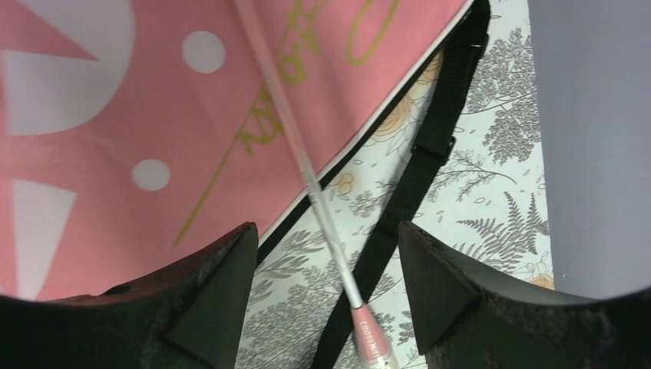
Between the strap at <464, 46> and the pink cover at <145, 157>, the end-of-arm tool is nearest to the pink cover.
